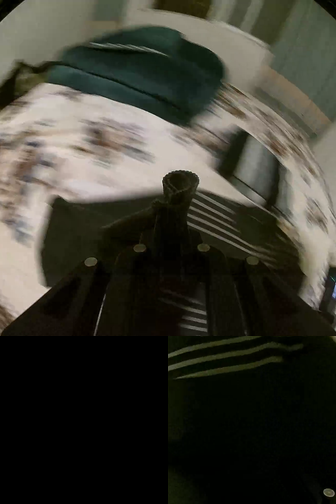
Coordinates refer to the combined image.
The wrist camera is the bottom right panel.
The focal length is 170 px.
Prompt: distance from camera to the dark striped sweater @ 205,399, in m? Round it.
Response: roughly 0.15 m

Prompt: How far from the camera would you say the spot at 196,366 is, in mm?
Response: roughly 154 mm

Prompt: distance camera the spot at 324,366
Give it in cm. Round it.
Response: roughly 17 cm

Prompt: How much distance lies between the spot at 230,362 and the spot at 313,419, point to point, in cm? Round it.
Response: roughly 10 cm

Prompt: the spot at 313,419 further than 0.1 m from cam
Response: yes

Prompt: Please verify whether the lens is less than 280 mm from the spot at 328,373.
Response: yes

